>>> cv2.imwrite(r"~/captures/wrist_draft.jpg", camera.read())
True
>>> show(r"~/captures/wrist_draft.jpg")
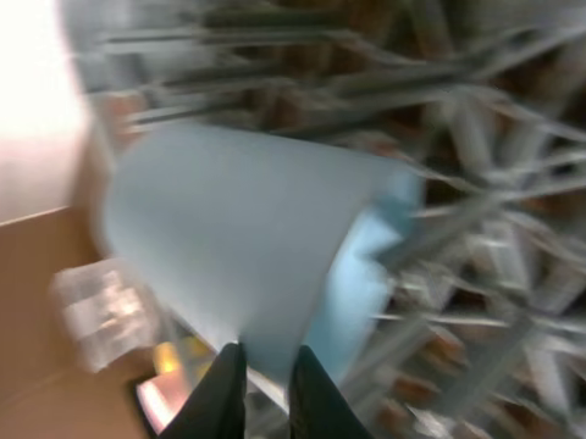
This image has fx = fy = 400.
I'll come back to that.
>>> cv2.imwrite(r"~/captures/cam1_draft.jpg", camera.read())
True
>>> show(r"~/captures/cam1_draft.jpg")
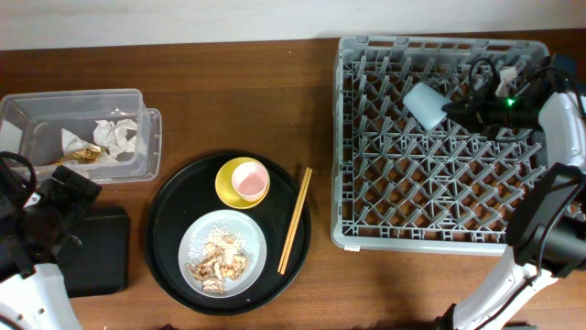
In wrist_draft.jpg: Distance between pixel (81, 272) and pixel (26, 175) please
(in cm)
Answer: 23.9cm
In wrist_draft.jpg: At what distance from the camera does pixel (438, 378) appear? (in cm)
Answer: 22.1cm
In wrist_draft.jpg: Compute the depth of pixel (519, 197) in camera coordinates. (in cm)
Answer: 15.9cm
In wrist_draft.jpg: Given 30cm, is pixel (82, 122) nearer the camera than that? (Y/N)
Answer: N
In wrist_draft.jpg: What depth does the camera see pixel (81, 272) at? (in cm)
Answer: 66.7cm
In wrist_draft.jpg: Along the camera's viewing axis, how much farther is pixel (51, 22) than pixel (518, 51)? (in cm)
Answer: 26.1cm
